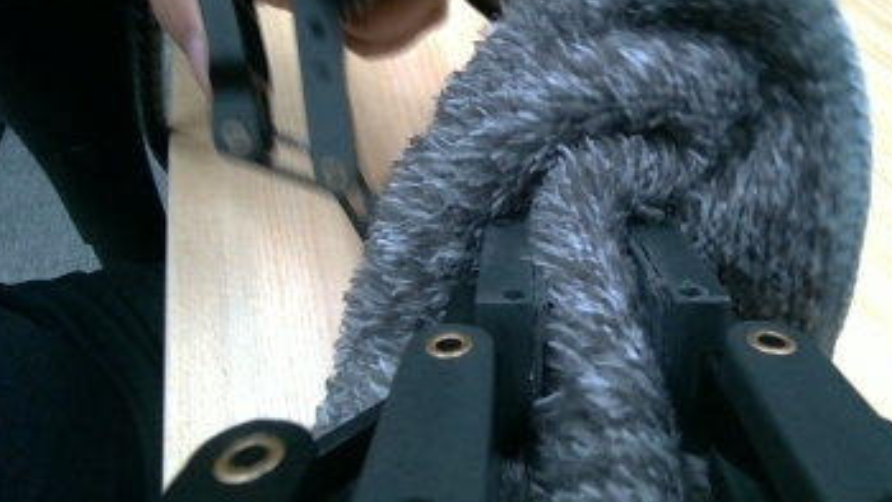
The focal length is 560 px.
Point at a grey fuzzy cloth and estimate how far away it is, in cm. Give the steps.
Location: (656, 100)
Edges: (434, 122), (846, 306)
Apparent size = sqrt((846 - 434)**2 + (306 - 122)**2) = 451 px
Actual size ~ 7.8 cm
Distance = focal length * actual size / apparent size = 560 * 7.8 / 451 = 9.7 cm
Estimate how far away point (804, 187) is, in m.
0.092
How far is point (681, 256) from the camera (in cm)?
8.4
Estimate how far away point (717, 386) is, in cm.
7.2
